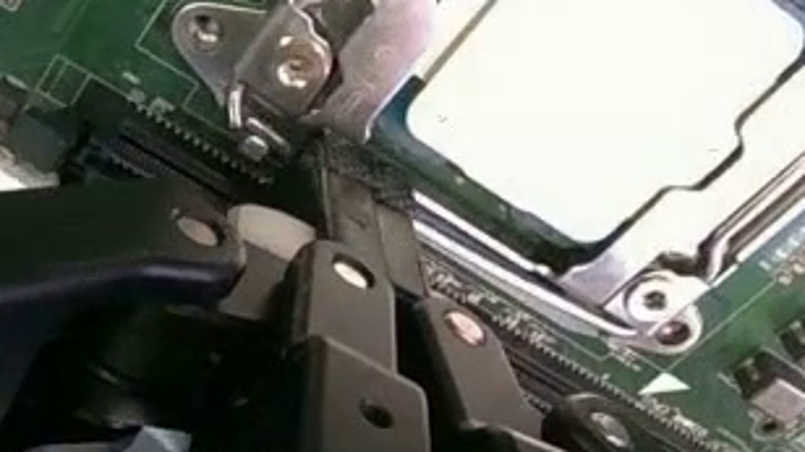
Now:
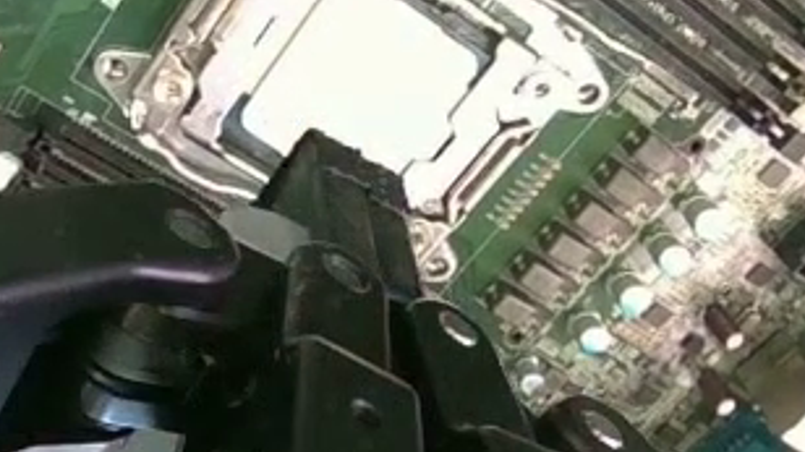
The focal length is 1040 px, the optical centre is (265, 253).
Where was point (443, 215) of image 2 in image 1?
[698, 266]
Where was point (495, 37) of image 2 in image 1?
out of view
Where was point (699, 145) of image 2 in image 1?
out of view
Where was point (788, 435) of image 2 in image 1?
out of view
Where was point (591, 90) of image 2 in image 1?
out of view
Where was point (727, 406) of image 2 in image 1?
out of view
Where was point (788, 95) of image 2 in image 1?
out of view
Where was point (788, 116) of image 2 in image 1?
out of view
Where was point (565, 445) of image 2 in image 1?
on the gripper
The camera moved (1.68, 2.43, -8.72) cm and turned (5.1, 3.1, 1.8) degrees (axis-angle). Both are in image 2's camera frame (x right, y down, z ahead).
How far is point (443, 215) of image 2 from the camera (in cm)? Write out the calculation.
Match in image 1: (698, 266)
Lens distortion: small
Corrected for the turn = (698, 266) rotated by (-5.1, -3.1, -1.8) degrees = (637, 345)
Disparity in x = 637 - 443 = 194 px
Pixels from centre = 637 - 265 = 372 px
Depth = (focal length * move right - pixels from centre * move ahead) / disparity = (1040 * 1.68 - 372 * (-8.72)) / 194 = (1747.2 - (-3243.84)) / 194 = 4991.04 / 194 = 25.7 cm
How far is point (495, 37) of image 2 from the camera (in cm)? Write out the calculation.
Match in image 1: out of view, so can't triangulate
Depth by eye ≈ 23.2 cm
